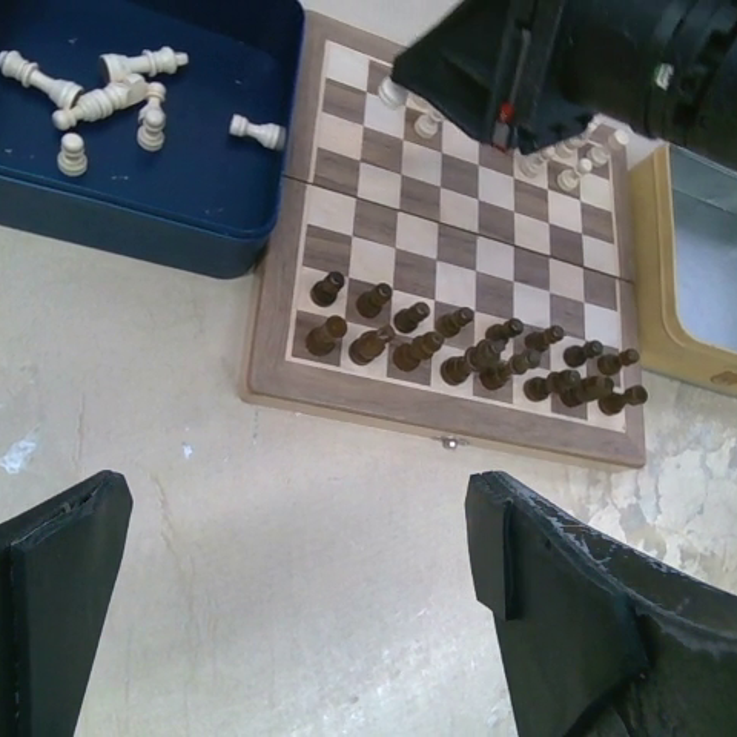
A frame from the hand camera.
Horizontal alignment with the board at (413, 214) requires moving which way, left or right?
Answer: Right.
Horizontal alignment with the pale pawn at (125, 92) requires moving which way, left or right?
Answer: Left.
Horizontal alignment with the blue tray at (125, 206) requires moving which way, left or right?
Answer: Left.
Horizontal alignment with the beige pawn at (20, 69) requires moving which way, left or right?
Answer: Left.
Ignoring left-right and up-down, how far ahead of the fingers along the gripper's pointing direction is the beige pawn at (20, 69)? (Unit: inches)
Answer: Around 12.3 inches.
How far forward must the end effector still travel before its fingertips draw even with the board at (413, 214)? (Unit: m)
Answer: Around 0.302 metres.
